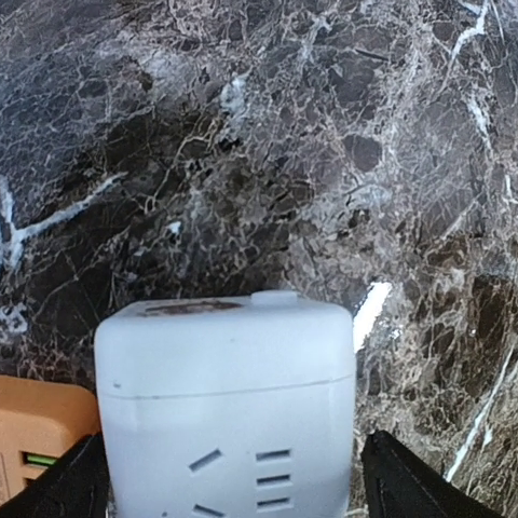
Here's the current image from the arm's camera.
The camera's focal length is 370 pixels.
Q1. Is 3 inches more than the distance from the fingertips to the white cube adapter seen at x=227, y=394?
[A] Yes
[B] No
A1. [A] Yes

